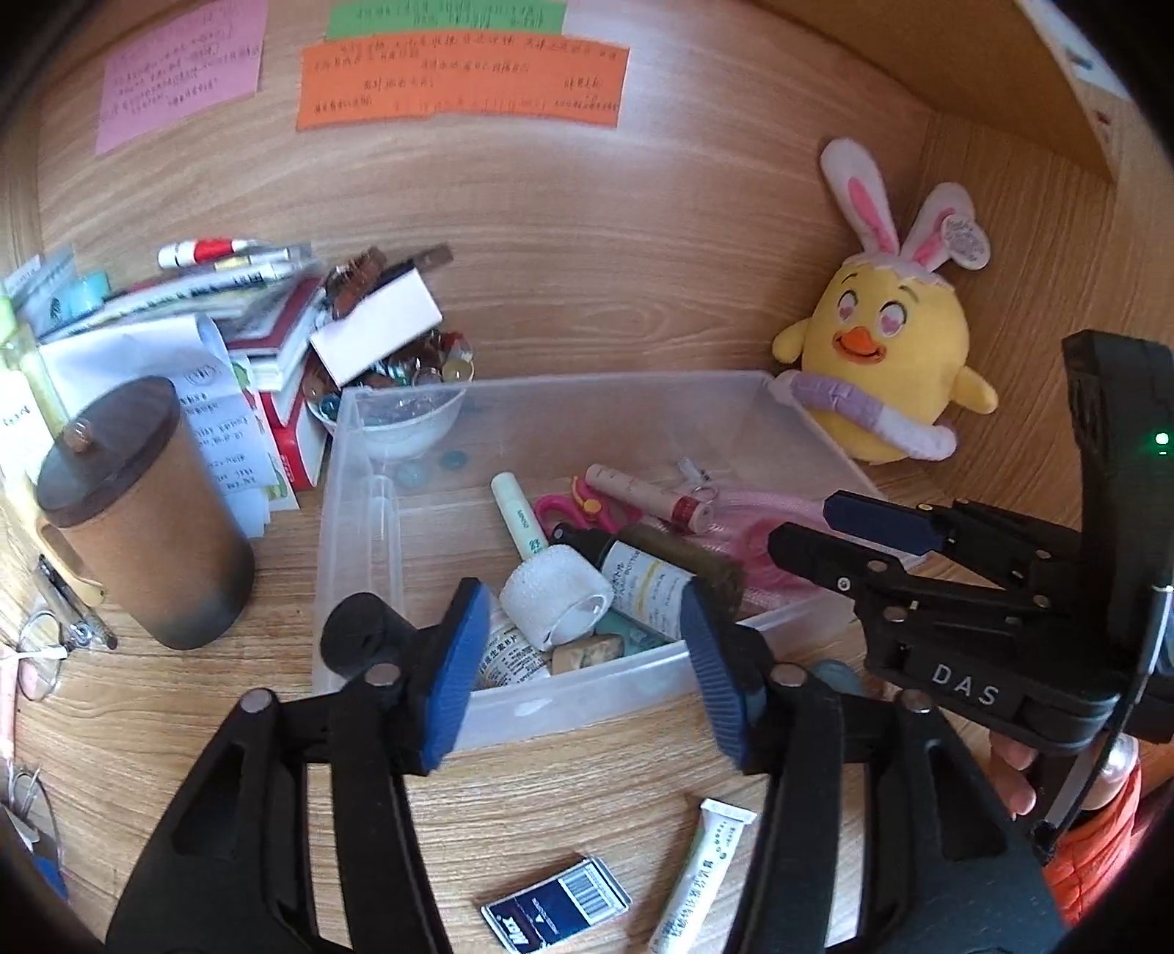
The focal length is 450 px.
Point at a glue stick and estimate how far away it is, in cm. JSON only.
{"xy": [517, 514], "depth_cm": 23.6}
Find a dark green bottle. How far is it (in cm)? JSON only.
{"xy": [671, 576], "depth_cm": 16.1}
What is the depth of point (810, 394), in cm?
31.3
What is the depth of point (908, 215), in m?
0.312
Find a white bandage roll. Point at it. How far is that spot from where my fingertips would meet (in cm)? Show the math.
Where the fingertips would meet: pixel (585, 591), depth ≈ 13.1 cm
White bandage roll: pixel (555, 596), depth ≈ 15.8 cm
Forward = object depth - fingertip depth = 15.8 - 13.1 = 2.7 cm
Right of the fingertips ≈ -1.1 cm
Down from the fingertips ≈ 0.9 cm
Total distance = √(forward² + right² + down²) = √(2.7² + (-1.1)² + 0.9²) = 3.1 cm
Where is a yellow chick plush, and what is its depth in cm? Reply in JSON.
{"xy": [891, 359], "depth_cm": 27.2}
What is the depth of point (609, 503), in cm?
26.0
